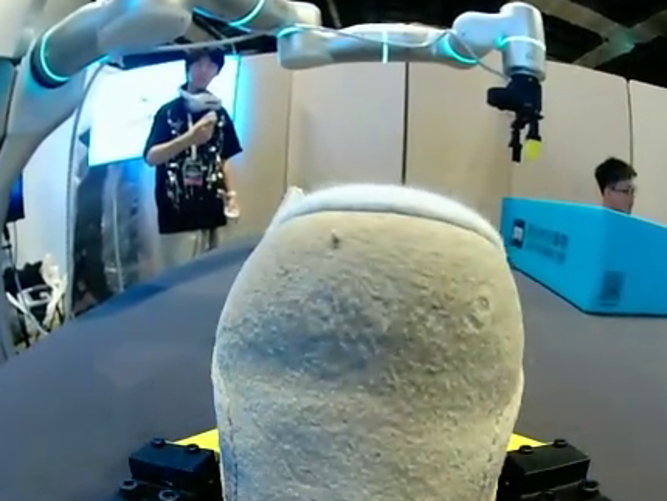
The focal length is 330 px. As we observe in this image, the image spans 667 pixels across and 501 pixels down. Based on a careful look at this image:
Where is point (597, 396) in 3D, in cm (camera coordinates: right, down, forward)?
(19.7, 10.0, 16.5)

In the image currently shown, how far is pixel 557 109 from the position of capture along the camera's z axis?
4.797 ft

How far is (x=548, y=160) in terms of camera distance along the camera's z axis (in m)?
1.546

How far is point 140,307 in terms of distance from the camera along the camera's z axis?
0.346 meters

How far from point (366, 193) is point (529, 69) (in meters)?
0.702

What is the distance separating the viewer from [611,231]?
0.304 m

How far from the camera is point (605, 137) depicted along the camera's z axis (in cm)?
133.2

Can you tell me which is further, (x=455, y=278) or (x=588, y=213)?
(x=588, y=213)

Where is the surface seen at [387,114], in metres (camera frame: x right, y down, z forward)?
(0.261, -0.720, 1.585)

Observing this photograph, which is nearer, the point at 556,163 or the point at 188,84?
the point at 188,84

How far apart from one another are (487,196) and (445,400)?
1.856m

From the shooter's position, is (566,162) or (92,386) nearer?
(92,386)

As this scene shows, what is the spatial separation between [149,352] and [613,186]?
172.0 centimetres

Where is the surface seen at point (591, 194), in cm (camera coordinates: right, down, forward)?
(145.5, -39.7, 143.3)

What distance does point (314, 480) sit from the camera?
48 millimetres

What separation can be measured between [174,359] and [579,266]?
1.604ft

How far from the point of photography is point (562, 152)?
4.893 feet

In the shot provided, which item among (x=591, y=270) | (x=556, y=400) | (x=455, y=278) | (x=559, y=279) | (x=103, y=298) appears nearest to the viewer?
(x=455, y=278)

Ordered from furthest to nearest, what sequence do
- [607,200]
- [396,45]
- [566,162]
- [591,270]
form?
[566,162], [607,200], [396,45], [591,270]

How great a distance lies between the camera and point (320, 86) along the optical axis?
179.4 centimetres

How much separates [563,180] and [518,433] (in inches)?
74.64

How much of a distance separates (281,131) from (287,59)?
1.399m

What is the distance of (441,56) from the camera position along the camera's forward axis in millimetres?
635
